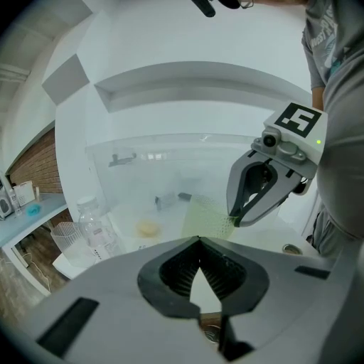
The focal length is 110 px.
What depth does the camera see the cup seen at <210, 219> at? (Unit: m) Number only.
0.121

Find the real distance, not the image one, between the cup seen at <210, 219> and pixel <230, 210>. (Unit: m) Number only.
0.027

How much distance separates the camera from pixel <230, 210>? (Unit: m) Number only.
0.119

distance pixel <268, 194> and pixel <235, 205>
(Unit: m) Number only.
0.043

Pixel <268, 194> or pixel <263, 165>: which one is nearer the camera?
pixel <268, 194>

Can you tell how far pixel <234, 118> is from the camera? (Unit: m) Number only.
0.555

